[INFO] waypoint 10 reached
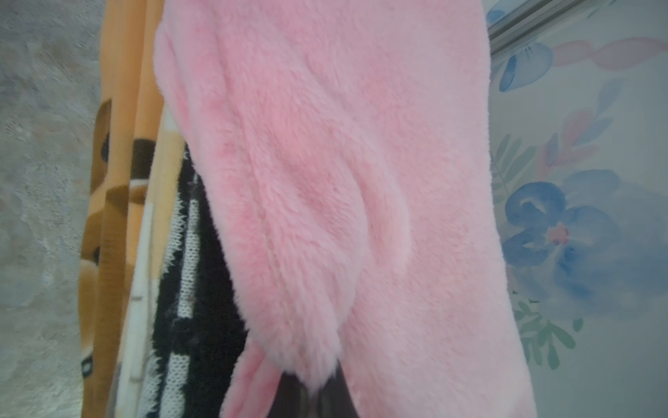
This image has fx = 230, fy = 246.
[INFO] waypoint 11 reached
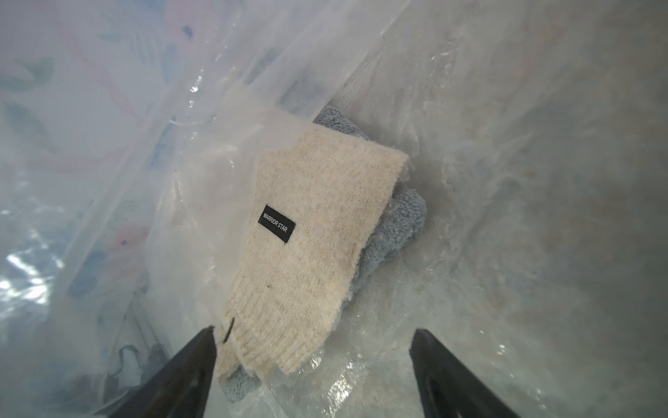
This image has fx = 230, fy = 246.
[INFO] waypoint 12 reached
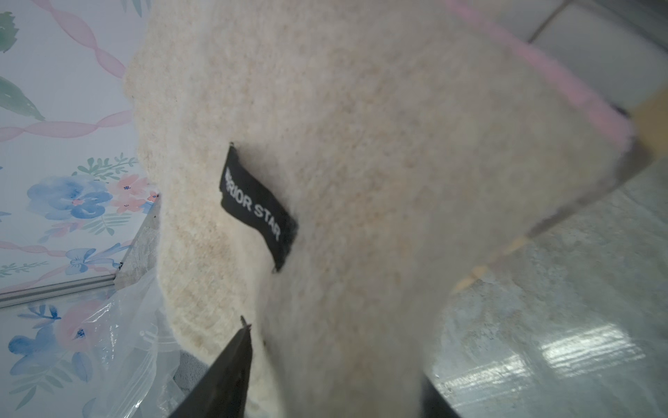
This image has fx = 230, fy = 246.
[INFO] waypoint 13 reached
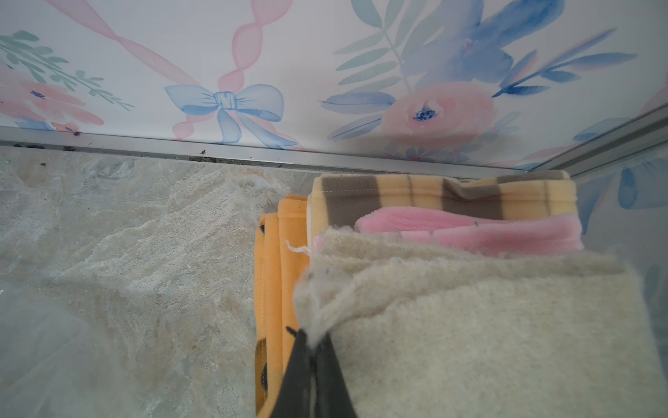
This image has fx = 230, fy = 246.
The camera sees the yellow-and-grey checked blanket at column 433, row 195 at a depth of 10.2 inches.
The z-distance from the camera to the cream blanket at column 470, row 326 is 4.3 inches.
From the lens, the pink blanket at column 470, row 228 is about 7.2 inches away.
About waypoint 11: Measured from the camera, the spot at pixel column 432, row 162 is 8.4 inches away.
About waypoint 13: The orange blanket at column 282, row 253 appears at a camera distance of 11.4 inches.
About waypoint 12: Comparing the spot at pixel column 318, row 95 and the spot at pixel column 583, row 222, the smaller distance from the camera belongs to the spot at pixel column 318, row 95.
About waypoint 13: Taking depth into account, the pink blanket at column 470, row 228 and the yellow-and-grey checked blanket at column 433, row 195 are 3.1 inches apart.
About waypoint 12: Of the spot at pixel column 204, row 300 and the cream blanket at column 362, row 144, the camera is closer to the cream blanket at column 362, row 144.
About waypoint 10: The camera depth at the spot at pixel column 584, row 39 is 11.0 inches.
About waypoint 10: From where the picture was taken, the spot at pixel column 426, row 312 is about 4.3 inches away.
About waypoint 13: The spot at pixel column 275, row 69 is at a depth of 9.9 inches.
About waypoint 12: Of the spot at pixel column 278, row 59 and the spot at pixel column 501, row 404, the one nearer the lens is the spot at pixel column 278, row 59.
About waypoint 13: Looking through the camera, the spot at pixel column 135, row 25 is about 8.5 inches away.
